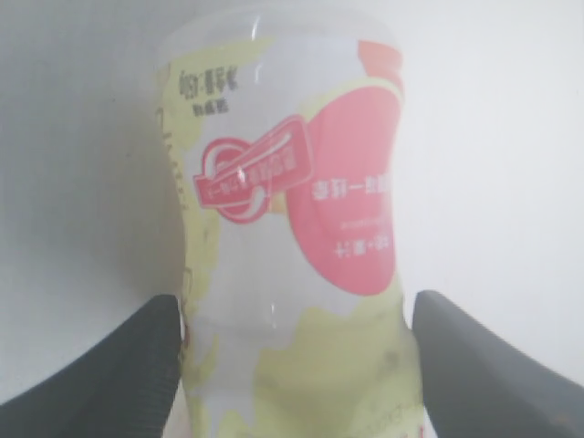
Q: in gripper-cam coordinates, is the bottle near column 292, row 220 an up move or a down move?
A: up
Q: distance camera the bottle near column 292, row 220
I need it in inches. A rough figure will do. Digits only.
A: 4
